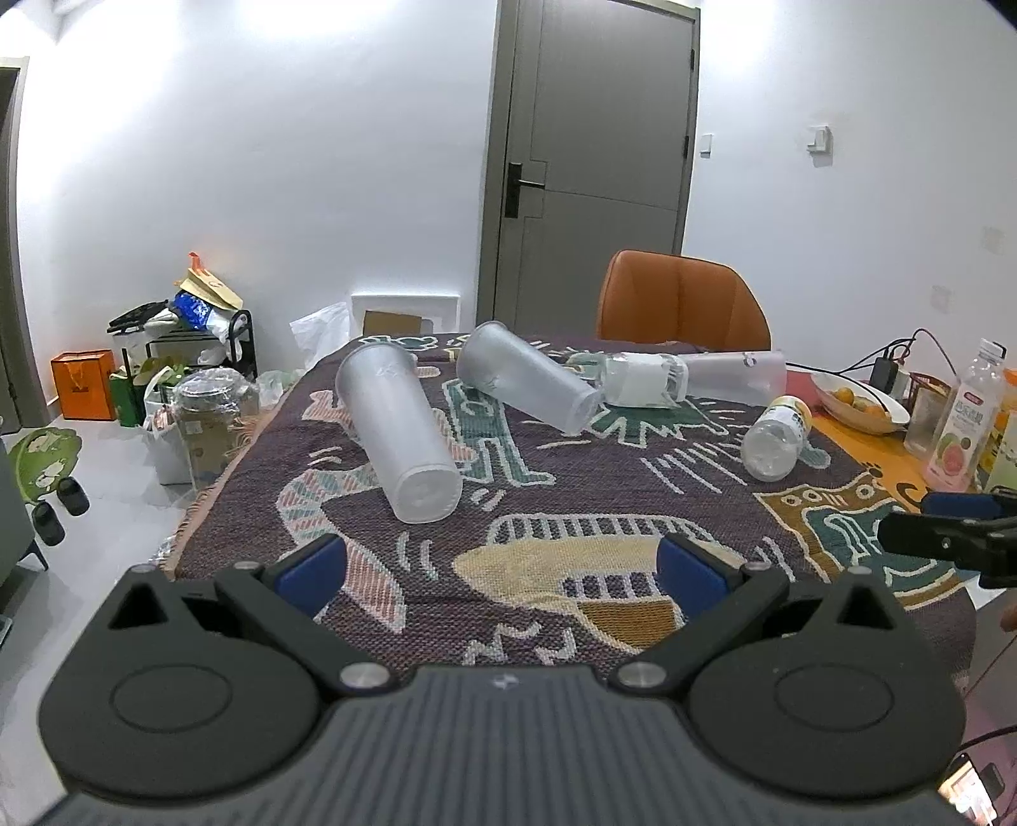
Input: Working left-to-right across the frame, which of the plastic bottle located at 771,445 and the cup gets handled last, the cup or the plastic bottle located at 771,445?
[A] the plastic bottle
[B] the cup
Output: A
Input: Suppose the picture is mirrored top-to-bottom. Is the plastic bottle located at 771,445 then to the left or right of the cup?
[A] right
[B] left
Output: A
